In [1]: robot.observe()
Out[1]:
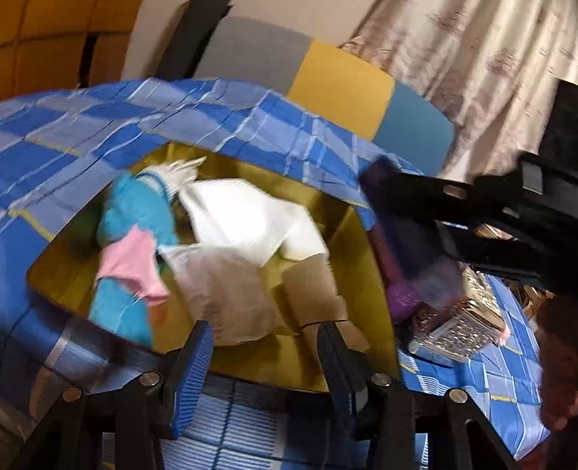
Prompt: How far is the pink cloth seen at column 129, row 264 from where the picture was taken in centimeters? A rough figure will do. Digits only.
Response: 16

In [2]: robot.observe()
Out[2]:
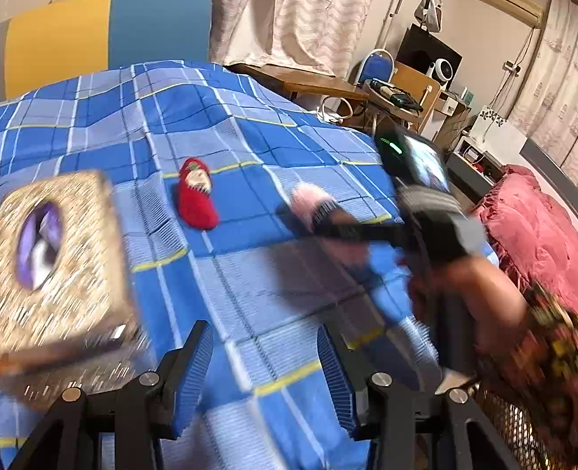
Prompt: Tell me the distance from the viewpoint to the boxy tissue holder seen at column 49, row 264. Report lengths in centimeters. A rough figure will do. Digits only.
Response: 11

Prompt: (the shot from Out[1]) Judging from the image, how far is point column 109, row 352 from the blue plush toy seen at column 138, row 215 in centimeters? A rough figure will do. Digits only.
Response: 11

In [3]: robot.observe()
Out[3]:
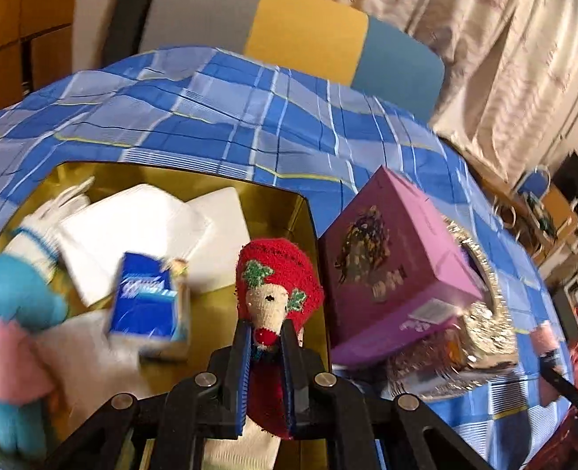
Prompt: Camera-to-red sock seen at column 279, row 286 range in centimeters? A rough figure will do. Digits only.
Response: 12

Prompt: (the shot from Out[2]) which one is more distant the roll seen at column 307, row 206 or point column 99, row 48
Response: point column 99, row 48

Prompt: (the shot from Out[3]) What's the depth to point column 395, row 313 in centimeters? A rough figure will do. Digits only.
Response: 14

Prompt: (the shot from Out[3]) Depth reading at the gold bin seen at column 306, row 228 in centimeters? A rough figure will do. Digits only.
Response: 24

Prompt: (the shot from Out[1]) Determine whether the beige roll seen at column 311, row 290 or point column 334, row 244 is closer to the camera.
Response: beige roll seen at column 311, row 290

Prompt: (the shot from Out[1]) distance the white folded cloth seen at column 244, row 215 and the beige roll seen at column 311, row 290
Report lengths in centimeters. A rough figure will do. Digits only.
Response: 11

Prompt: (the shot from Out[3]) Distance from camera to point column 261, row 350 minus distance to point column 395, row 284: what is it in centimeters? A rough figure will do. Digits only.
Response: -4

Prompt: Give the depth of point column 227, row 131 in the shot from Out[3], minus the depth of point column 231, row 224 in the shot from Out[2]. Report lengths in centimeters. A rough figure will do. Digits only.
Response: 9

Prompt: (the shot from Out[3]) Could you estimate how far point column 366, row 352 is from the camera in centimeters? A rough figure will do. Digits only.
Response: 18

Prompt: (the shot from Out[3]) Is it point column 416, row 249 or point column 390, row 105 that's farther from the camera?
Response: point column 390, row 105

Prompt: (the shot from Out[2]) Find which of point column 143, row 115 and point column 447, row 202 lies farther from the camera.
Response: point column 143, row 115

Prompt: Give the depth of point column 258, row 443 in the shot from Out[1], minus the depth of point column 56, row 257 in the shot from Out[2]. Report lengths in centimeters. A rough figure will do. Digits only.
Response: 3

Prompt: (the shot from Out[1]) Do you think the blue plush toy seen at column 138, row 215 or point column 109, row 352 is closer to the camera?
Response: point column 109, row 352

